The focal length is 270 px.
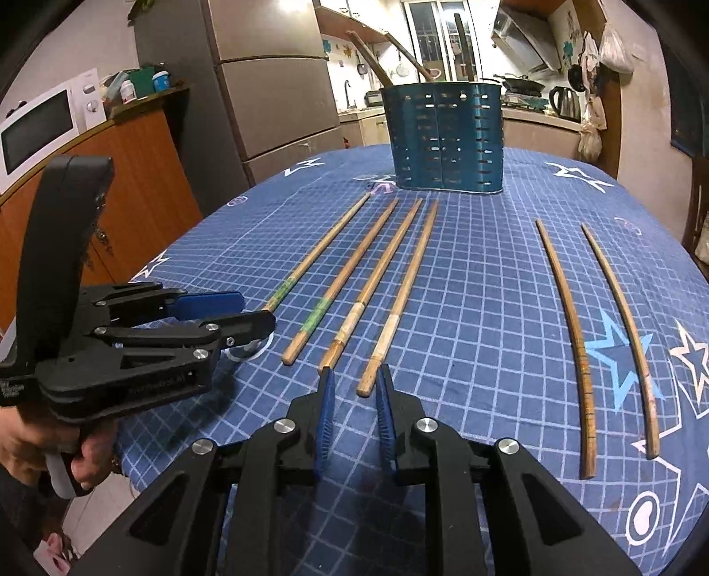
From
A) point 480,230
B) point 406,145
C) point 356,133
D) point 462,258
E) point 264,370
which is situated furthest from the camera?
point 356,133

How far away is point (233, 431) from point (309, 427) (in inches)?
2.61

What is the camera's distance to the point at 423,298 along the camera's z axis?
17.0 centimetres

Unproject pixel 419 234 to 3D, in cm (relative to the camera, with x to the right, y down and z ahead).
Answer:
(5.9, -6.0, 23.4)

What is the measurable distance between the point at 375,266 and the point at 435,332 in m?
0.080

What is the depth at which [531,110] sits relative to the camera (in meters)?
1.207

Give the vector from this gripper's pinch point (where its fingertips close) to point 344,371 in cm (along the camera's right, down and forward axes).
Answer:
(-0.6, 0.0, 1.1)

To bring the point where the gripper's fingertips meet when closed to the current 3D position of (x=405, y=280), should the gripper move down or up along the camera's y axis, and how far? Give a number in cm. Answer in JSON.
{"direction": "up", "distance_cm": 5.0}

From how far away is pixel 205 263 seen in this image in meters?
0.280

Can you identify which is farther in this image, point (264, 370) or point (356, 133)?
point (356, 133)

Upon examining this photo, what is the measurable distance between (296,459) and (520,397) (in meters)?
0.103

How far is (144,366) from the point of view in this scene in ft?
0.262

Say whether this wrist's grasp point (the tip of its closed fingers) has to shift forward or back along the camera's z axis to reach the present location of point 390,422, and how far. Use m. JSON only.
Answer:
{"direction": "back", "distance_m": 0.043}

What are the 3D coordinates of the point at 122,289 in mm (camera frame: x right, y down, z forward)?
(-161, -9, 139)

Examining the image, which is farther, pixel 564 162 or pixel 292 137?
pixel 292 137

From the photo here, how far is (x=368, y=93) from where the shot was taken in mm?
2323

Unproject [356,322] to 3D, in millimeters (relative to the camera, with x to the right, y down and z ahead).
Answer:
(1, 12, 161)

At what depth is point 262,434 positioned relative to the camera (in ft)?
0.239

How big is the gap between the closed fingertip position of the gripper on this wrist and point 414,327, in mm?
47

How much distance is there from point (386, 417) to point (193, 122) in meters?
1.061

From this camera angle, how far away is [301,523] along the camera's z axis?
0.082 meters

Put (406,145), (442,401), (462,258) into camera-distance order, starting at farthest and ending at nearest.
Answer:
(406,145) > (462,258) > (442,401)

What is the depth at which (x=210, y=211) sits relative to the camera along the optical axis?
3.128 ft

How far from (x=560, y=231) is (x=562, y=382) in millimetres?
174

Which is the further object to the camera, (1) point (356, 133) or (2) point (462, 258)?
(1) point (356, 133)

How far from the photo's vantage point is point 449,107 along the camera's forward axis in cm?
23.3

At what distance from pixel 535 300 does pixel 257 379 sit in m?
0.179
